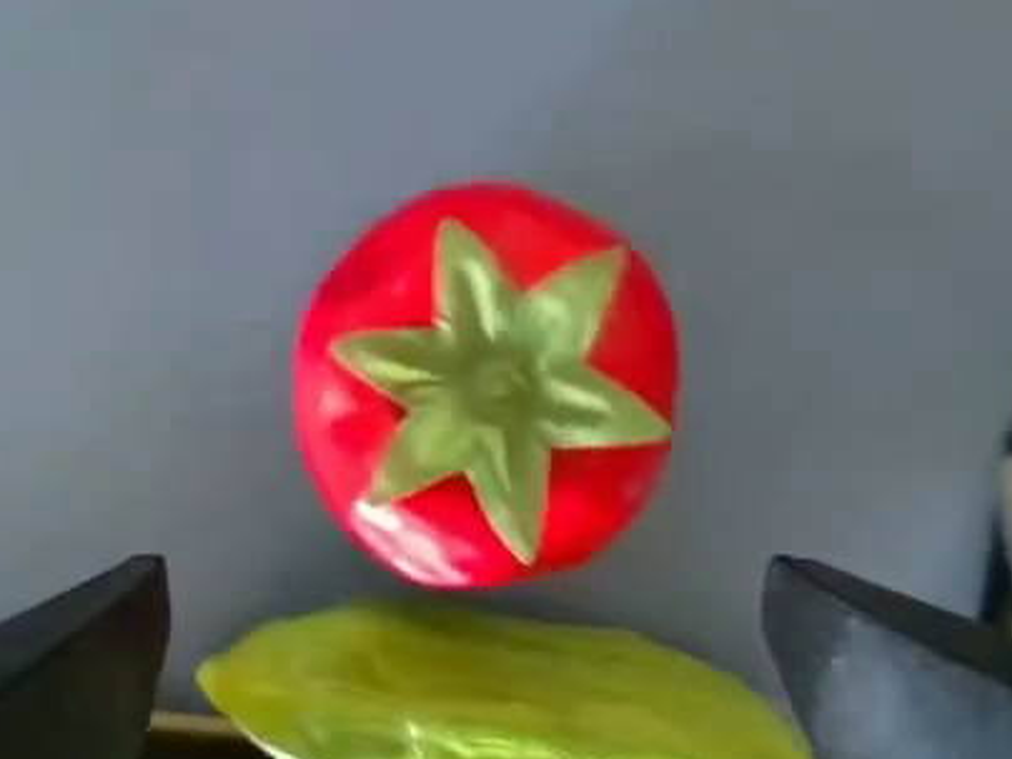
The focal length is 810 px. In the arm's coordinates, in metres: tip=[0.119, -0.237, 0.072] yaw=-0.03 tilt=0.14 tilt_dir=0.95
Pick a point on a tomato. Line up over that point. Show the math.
Tomato: pixel (484, 387)
Going straight down, the gripper lands at: (461, 562)
Gap right in the picture ≈ 0.003 m
Gap up in the picture ≈ 0.026 m
Picture right, in the arm's axes = (cos(yaw), sin(yaw)) = (cos(-0.03), sin(-0.03)) = (1.000, -0.030)
Picture up, in the arm's axes = (-sin(yaw), cos(yaw)) = (0.030, 1.000)
Move = gap right · picture right + gap up · picture up = 0.003 · (1.000, -0.030) + 0.026 · (0.030, 1.000) = (0.004, 0.026) m
New position = tip + move = (0.119, -0.237) + (0.004, 0.026) = (0.123, -0.211) m
Distance to move = √(0.004² + 0.026²) = 0.026 m
Lined up before the move (within 0.02 m)? 0.026 ≥ 0.02, so no
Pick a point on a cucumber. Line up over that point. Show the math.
Cucumber: pixel (504, 735)
Going straight down, the gripper lands at: (461, 562)
Gap right in the picture ≈ 0.011 m
Gap up in the picture ≈ -0.041 m
Picture right, in the arm's axes = (cos(yaw), sin(yaw)) = (cos(-0.03), sin(-0.03)) = (1.000, -0.030)
Picture up, in the arm's axes = (-sin(yaw), cos(yaw)) = (0.030, 1.000)
Move = gap right · picture right + gap up · picture up = 0.011 · (1.000, -0.030) + (-0.041) · (0.030, 1.000) = (0.010, -0.041) m
New position = tip + move = (0.119, -0.237) + (0.010, -0.041) = (0.129, -0.278) m
Distance to move = √(0.010² + (-0.041)²) = 0.042 m
Lined up before the move (within 0.02 m)? 0.042 ≥ 0.02, so no
